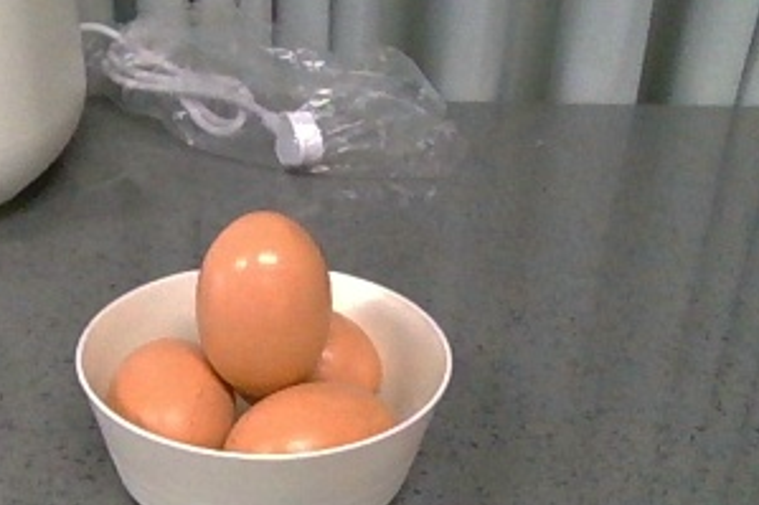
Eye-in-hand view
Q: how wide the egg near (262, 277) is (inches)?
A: 1.6
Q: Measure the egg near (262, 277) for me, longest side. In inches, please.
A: 2.3
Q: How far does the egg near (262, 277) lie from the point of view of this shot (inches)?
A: 11.9
